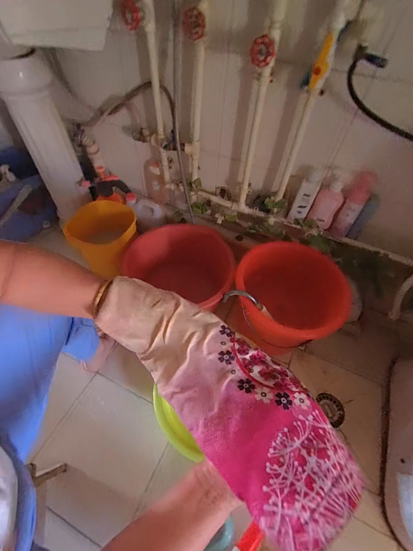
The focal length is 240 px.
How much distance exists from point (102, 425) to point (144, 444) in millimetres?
133

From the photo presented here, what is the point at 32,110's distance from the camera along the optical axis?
75.0cm

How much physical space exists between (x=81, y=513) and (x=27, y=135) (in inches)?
45.91

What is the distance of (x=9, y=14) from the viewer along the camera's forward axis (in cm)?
46.9

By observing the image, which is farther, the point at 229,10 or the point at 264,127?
the point at 264,127

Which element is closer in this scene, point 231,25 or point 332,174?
point 231,25

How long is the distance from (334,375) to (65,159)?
131.4 centimetres

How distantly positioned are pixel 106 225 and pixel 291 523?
84.8cm

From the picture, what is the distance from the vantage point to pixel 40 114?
765mm

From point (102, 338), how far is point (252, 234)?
633 millimetres

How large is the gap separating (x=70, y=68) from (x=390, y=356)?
4.787 ft

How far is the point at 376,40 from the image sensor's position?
0.441 meters

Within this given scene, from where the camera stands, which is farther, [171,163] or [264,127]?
[171,163]

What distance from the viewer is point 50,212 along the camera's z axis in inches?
40.74

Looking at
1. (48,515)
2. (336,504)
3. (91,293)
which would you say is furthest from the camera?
(48,515)

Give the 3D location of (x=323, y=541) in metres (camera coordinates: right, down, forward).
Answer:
(0.109, 0.248, 0.228)

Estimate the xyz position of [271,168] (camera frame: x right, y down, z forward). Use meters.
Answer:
(0.193, -0.314, 0.722)

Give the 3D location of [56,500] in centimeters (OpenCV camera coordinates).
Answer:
(-36.9, 55.3, 60.0)

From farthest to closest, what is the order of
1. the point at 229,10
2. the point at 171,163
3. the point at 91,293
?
the point at 171,163
the point at 229,10
the point at 91,293

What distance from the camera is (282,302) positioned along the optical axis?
798 millimetres

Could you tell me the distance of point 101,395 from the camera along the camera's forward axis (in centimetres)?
73.8

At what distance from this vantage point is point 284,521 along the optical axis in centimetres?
23.6

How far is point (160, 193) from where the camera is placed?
95.8 centimetres
